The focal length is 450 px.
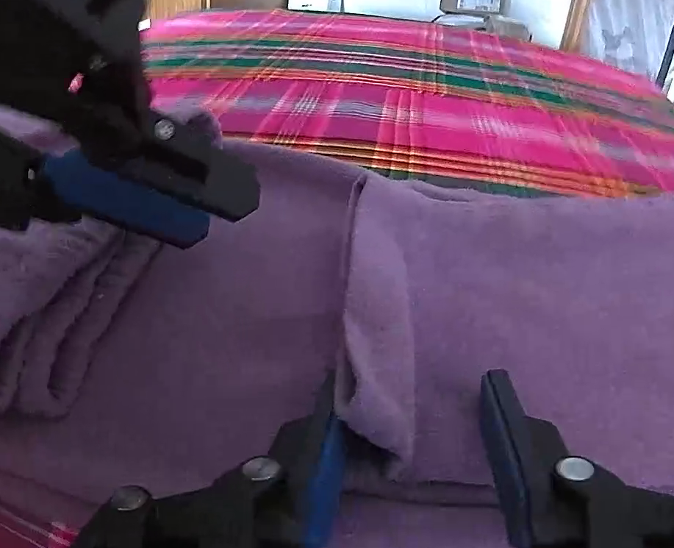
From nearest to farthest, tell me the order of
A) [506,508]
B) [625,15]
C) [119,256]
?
1. [506,508]
2. [119,256]
3. [625,15]

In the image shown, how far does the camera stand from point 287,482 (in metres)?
0.08

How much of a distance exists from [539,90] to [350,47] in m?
0.20

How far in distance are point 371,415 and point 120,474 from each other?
74mm

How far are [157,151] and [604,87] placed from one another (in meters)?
0.51

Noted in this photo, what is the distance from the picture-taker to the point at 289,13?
22.93 inches

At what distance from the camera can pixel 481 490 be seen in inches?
3.96

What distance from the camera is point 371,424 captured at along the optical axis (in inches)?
4.03

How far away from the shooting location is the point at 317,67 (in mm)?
379

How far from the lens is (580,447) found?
0.329ft

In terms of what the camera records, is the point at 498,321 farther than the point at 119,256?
No

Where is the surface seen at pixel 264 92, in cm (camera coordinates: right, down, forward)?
(-6.1, -14.0, 33.2)

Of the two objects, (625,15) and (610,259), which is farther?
(625,15)

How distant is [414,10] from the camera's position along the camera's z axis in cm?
134.1

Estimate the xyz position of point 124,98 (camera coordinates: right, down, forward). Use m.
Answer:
(-0.049, -0.038, 0.088)

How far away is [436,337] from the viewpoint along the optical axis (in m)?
0.13

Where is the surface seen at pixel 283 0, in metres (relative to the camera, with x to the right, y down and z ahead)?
(-0.224, -0.938, 1.359)

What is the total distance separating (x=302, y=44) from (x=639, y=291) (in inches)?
16.75

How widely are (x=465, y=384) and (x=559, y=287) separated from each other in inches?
2.00

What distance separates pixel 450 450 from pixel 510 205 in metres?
0.10

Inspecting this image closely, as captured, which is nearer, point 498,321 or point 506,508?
point 506,508

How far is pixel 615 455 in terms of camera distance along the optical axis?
0.10 m

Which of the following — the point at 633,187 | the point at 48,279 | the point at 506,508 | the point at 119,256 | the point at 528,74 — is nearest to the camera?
the point at 506,508
